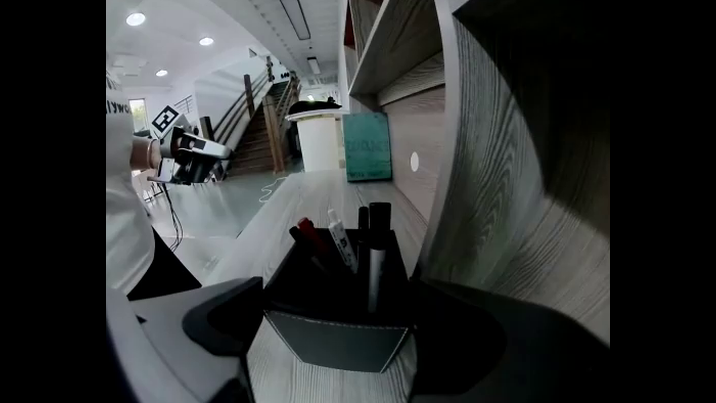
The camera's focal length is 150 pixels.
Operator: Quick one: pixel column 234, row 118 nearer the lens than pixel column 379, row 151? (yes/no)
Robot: No
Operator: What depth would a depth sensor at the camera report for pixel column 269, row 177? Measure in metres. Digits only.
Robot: 2.26
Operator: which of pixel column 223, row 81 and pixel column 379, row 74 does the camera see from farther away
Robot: pixel column 223, row 81
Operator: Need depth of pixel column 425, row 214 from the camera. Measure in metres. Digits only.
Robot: 0.35
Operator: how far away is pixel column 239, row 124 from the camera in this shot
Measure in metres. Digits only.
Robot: 2.72
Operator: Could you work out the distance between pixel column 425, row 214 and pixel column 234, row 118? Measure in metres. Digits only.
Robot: 4.15
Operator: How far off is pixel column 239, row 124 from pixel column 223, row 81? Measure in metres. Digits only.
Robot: 1.09
